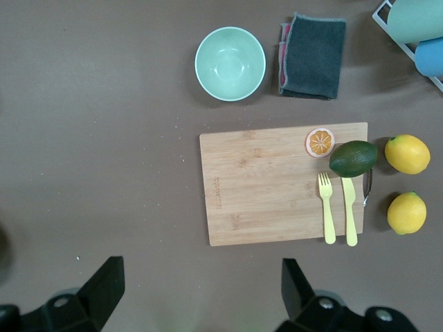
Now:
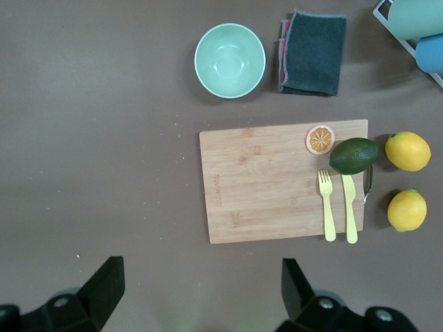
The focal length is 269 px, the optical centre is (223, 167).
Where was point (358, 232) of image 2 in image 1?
[358, 234]
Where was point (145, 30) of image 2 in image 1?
[146, 33]
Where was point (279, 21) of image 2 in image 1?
[279, 24]
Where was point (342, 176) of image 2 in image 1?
[342, 179]
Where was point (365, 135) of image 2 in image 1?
[365, 138]
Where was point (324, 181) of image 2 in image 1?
[324, 184]
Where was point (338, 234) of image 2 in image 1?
[338, 236]
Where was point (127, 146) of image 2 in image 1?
[127, 148]
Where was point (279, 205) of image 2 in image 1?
[279, 208]
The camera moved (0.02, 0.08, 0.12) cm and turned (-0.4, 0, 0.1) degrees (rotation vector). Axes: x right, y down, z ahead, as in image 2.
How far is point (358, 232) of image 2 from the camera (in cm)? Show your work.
In image 1: (358, 234)
Lens distortion: small
Without the rotation = (358, 234) rotated by (0.4, 0, -0.1) degrees = (358, 232)
Parallax in x = 358 - 358 = 0 px, too small to triangulate
Estimated depth: about 58.5 cm
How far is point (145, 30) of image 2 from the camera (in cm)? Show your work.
In image 1: (146, 33)
Lens distortion: small
Without the rotation = (146, 33) rotated by (0.4, 0, -0.1) degrees = (145, 31)
Parallax in y = 31 - 30 = 1 px, too small to triangulate
Estimated depth: about 48.7 cm
